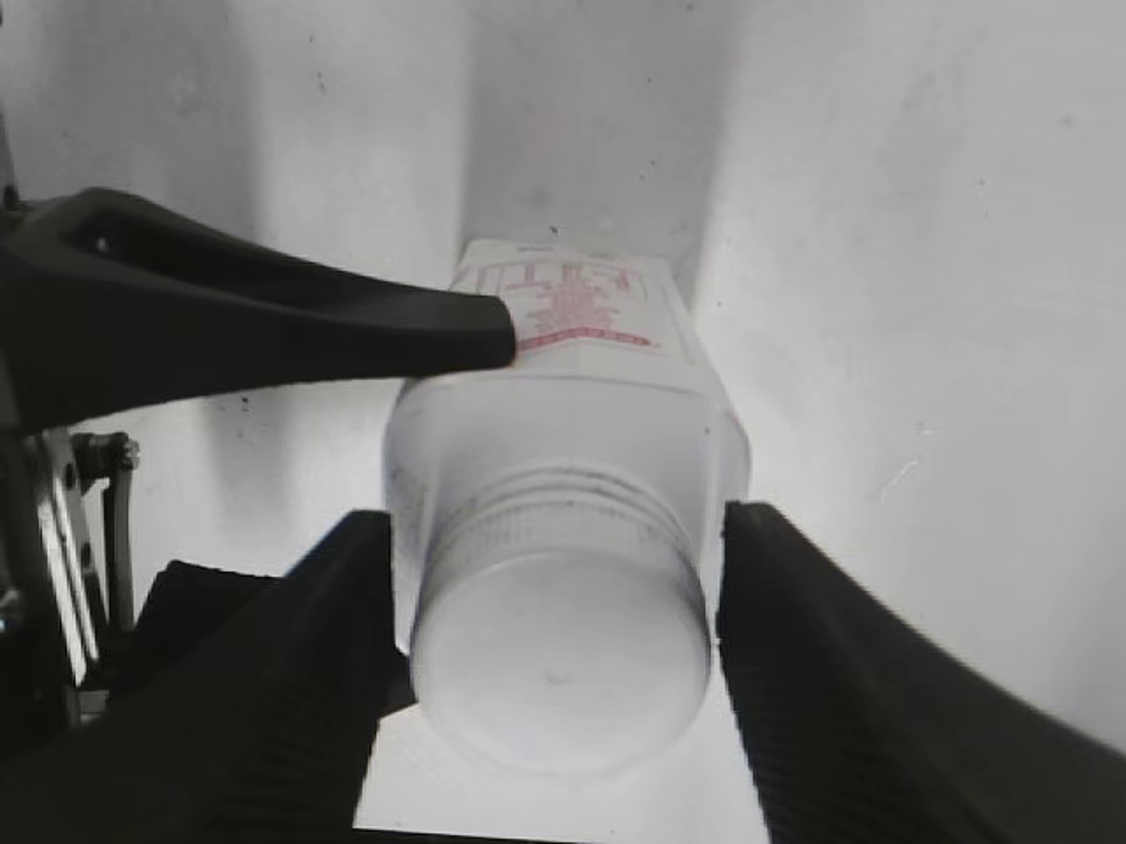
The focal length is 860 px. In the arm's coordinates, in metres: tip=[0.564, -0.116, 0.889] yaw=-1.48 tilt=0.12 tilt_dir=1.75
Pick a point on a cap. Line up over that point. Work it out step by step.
Cap: pixel (560, 660)
Going straight down, the gripper lands at: (559, 571)
Offset right in the image ≈ 0.002 m
Offset up in the image ≈ -0.001 m
Image right, in the arm's axes = (cos(yaw), sin(yaw)) = (cos(-1.48), sin(-1.48)) = (0.091, -0.996)
Image up, in the arm's axes = (-sin(yaw), cos(yaw)) = (0.996, 0.091)
Move = offset right × image right + offset up × image up = 0.002 × (0.091, -0.996) + (-0.001) × (0.996, 0.091) = (-0.001, -0.002) m
Target = tip + move = (0.564, -0.116) + (-0.001, -0.002) = (0.563, -0.118) m
Length of the move = √((-0.001)² + (-0.002)²) = 0.002 m
Lined up before the move (within 0.02 m)? 0.002 < 0.02, so yes
